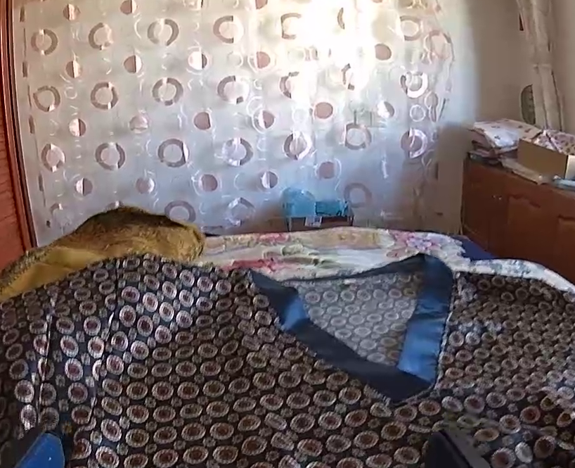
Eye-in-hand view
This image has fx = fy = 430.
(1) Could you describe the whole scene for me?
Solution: A dark, shiny garment with a repeating round pattern and a blue V-shaped neckline is spread out in the foreground, over what looks like a bed with floral bedding. A fuzzy golden-brown fabric is heaped on the left, and a wooden cabinet with things piled on top stands on the right. Behind them hangs a pale curtain decorated with circles and rings, with bright light coming through near the top.
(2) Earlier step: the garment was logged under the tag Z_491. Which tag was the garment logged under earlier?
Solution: The garment was logged under the tag Z_491.
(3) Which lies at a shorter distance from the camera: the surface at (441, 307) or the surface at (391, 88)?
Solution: the surface at (441, 307)
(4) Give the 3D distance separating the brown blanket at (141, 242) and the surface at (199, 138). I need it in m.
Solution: 1.79 m
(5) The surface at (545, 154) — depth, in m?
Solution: 1.74 m
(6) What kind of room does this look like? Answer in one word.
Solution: Bedroom
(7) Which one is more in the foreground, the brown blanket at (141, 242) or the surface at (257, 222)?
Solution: the brown blanket at (141, 242)
